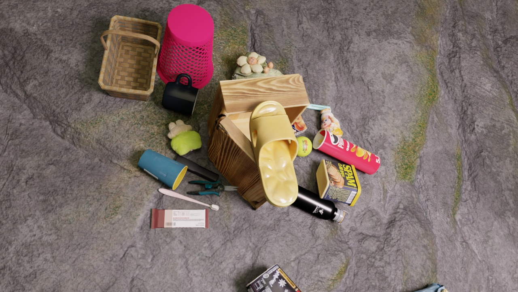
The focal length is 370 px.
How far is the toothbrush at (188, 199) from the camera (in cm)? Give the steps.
Edge pixels: (158, 189), (219, 208)
Physical span across the view ≈ 18.4 cm
Span in the image = √((219 - 158)² + (208 - 189)²) = 64 px
Distance = focal length × physical span / span in the image = 370 × 18.4 / 64 = 106.4 cm
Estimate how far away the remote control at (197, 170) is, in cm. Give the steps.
Edge pixels: (175, 158), (218, 180)
Physical span across the view ≈ 14.2 cm
Span in the image = √((218 - 175)² + (180 - 158)²) = 48 px
Distance = focal length × physical span / span in the image = 370 × 14.2 / 48 = 109.5 cm
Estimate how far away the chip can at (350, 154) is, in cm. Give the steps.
Edge pixels: (314, 137), (379, 167)
Physical span across the view ≈ 22.9 cm
Span in the image = √((379 - 314)² + (167 - 137)²) = 72 px
Distance = focal length × physical span / span in the image = 370 × 22.9 / 72 = 117.7 cm
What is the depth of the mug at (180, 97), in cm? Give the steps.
Edge pixels: (186, 73), (175, 112)
Physical span across the view ≈ 12.1 cm
Span in the image = √((186 - 175)² + (112 - 73)²) = 41 px
Distance = focal length × physical span / span in the image = 370 × 12.1 / 41 = 109.2 cm
